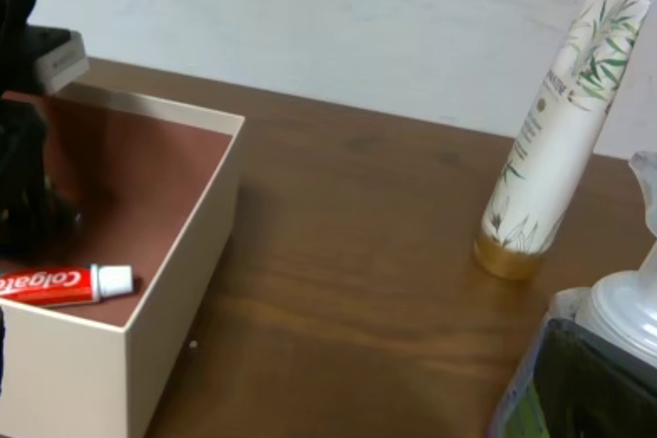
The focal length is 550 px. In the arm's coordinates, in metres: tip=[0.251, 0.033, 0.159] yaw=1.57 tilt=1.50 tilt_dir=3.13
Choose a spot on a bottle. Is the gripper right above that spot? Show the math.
Bottle: at (646, 311)
Spot straight below the gripper: below the picture
Gap right in the picture ~ 0.134 m
Gap up in the picture ~ 0.071 m
Picture right, in the arm's axes = (cos(yaw), sin(yaw)) = (cos(1.57), sin(1.57)) = (0.001, 1.000)
Picture up, in the arm's axes = (-sin(yaw), cos(yaw)) = (-1.000, 0.001)
Move = gap right * picture right + gap up * picture up = 0.134 * (0.001, 1.000) + 0.071 * (-1.000, 0.001) = (-0.071, 0.134) m
Target = tip + move = (0.251, 0.033) + (-0.071, 0.134) = (0.180, 0.167) m
Distance to move = sqrt((-0.071)**2 + 0.134**2) = 0.152 m
Lined up (within 0.02 m)? 0.152 >= 0.02, so no
